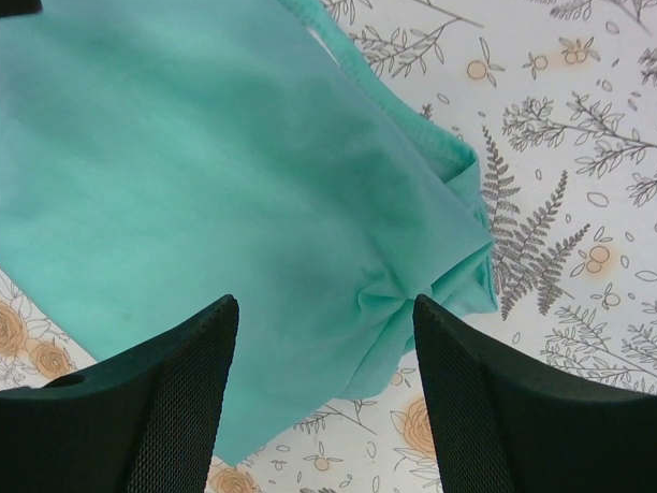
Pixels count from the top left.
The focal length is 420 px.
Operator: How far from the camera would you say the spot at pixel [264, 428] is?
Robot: 0.231 m
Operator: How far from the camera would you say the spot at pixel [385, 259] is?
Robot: 0.185 m
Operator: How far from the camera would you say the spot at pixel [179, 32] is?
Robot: 0.181 m
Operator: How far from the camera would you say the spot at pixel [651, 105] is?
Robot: 0.185 m
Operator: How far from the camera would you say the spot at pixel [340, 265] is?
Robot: 0.198 m
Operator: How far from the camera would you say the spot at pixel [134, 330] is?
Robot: 0.227 m
